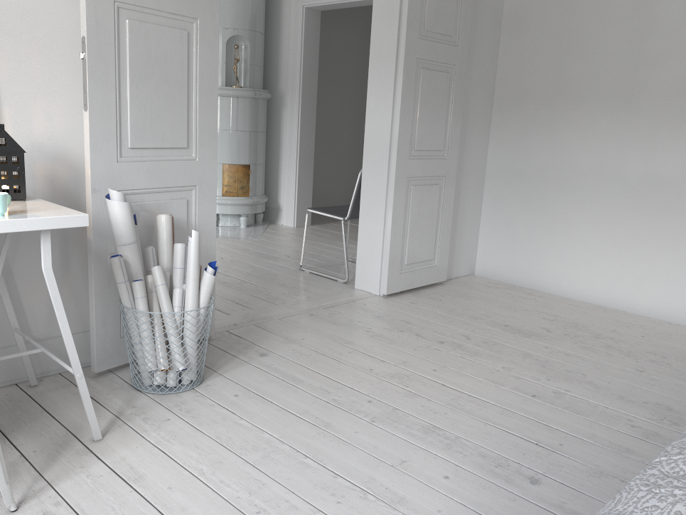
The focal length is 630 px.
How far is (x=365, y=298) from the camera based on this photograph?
13.2ft

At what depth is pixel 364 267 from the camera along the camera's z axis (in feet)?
13.7

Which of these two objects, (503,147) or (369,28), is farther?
(369,28)

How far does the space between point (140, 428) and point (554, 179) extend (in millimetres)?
3271

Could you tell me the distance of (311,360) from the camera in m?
2.94

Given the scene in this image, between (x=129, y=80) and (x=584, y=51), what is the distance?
9.83ft

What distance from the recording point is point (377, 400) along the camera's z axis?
2.57 m

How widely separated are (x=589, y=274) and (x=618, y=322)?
20.7 inches

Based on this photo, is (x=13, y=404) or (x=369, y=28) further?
(x=369, y=28)

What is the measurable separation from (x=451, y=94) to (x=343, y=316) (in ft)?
5.46

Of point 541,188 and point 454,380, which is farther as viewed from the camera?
point 541,188

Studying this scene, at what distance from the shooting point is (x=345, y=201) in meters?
8.13

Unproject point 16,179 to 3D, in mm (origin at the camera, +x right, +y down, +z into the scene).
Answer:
(-1074, -256, 2063)

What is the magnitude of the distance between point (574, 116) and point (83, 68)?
315 cm

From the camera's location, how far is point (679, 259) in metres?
3.88

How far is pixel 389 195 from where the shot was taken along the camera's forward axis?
3.96 m

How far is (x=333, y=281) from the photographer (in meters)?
4.41

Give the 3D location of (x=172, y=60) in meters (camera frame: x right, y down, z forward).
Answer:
(-0.72, -0.83, 2.64)

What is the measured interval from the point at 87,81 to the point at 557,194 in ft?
10.4

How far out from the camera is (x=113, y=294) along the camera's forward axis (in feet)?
8.50

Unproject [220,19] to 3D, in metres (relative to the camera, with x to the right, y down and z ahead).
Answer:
(-1.13, -2.20, 5.83)

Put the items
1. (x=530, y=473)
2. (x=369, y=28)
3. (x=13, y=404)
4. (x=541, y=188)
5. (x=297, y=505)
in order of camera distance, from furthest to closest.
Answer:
(x=369, y=28)
(x=541, y=188)
(x=13, y=404)
(x=530, y=473)
(x=297, y=505)

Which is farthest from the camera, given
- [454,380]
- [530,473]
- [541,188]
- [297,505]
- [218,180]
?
[218,180]
